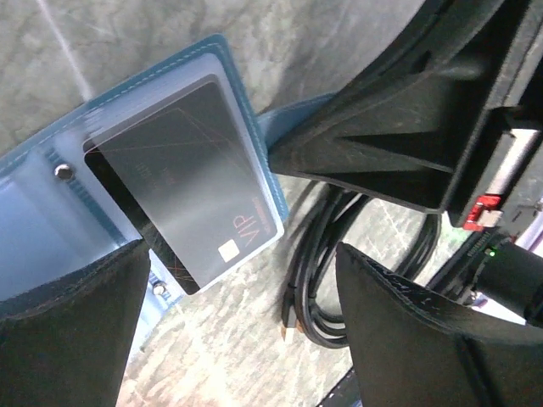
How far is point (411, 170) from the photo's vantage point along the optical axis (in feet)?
0.539

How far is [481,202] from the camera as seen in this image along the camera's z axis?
0.142 m

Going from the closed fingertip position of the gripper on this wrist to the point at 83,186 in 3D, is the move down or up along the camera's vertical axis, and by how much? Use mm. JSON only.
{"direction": "up", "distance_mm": 24}

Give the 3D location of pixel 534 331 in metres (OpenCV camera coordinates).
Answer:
(0.045, 0.022, 0.064)

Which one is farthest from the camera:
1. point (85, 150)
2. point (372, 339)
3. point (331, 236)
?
point (331, 236)

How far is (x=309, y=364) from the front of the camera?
303mm

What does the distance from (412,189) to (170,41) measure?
0.117 meters

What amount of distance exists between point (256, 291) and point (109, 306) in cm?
12.6

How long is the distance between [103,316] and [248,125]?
0.095 m

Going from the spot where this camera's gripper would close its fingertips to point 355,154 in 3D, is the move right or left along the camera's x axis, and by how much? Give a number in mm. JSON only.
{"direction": "right", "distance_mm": 49}

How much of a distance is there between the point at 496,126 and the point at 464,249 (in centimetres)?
29.6

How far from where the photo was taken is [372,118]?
0.150 meters

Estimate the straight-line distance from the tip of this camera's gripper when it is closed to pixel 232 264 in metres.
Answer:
0.032

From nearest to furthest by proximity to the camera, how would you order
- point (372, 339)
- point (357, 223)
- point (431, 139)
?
1. point (372, 339)
2. point (431, 139)
3. point (357, 223)

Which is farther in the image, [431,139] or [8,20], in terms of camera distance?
[431,139]

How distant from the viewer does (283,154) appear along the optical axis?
16.9cm

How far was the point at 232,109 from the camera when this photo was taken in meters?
0.149

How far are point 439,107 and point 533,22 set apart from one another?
0.041 meters

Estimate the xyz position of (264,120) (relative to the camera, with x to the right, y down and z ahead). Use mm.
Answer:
(-3, -39, 171)

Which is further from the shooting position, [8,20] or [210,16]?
[210,16]

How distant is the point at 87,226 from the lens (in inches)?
5.30

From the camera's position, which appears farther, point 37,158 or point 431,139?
point 431,139

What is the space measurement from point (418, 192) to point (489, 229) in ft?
0.933

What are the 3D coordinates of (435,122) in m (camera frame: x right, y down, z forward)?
(0.065, -0.032, 0.147)

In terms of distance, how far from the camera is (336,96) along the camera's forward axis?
158 millimetres

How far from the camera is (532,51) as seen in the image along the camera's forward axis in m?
0.109

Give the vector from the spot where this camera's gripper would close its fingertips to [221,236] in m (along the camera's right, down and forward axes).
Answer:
(-0.011, -0.003, 0.018)
